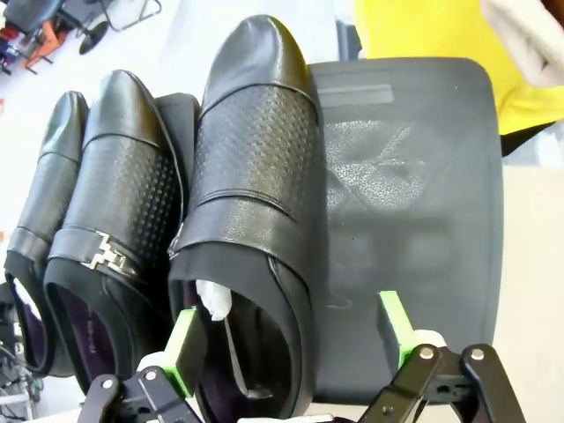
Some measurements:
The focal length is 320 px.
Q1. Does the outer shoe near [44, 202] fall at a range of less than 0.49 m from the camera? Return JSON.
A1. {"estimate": true}

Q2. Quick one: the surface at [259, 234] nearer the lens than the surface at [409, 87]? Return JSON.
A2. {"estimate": true}

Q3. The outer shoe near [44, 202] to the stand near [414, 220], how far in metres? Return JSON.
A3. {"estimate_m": 0.289}

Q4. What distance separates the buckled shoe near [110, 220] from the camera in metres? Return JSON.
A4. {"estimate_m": 0.183}

